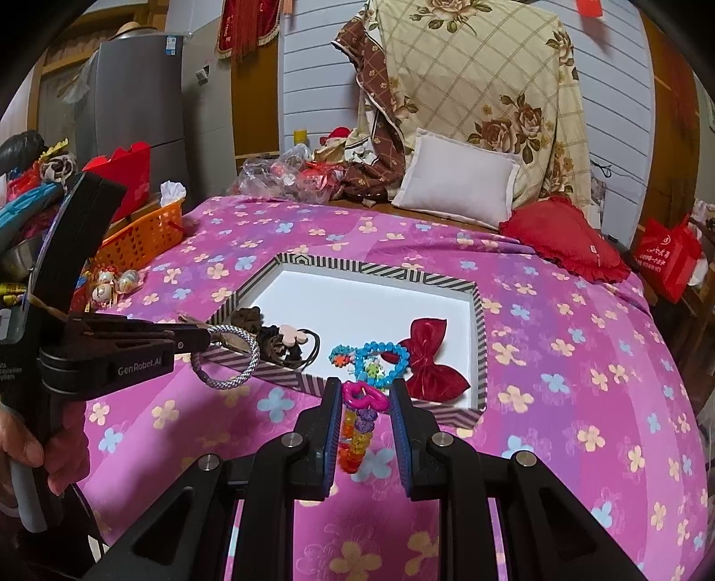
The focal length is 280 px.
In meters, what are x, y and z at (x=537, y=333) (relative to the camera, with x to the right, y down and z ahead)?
(0.271, 0.024, 0.359)

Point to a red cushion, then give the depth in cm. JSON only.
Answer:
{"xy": [563, 237], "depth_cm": 56.7}

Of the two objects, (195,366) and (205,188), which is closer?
(195,366)

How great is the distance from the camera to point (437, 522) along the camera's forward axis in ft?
0.575

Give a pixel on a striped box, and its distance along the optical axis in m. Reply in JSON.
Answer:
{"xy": [371, 269], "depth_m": 0.428}

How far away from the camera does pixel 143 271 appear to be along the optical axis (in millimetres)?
509

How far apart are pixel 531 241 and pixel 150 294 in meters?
0.911

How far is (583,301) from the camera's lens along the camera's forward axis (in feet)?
1.402

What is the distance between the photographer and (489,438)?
23.6 centimetres

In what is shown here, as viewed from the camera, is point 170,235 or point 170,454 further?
point 170,235

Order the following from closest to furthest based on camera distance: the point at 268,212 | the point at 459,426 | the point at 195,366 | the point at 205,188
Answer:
1. the point at 195,366
2. the point at 459,426
3. the point at 268,212
4. the point at 205,188

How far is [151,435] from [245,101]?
1584 millimetres

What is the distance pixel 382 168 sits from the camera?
89.8cm

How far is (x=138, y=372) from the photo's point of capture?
10.5 centimetres

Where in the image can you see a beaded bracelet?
[355,440]

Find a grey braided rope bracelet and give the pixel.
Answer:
(241, 378)

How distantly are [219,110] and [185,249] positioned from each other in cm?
128.7

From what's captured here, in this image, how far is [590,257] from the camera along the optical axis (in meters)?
0.504

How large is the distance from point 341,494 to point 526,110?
117.6cm

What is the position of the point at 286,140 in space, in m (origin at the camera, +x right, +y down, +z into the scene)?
(-0.378, -0.903, 1.163)

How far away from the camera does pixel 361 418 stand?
0.419ft
